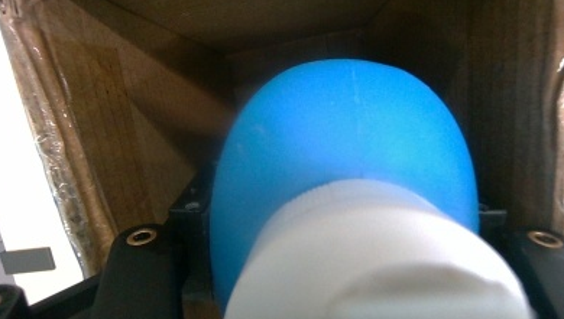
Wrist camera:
Locate the cardboard box and estimate the distance from the camera (cm).
(114, 127), 8 centimeters

What is the distance between the camera and point (151, 159)? A rough figure will do. Tell me briefly.
About 10 centimeters from the camera.

